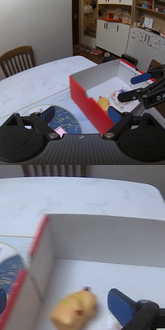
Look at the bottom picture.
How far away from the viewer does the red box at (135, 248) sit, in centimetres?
Maybe 33.1 centimetres.

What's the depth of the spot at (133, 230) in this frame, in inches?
The spot at (133, 230) sits about 12.1 inches away.

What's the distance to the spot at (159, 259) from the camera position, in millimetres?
Around 340 millimetres.

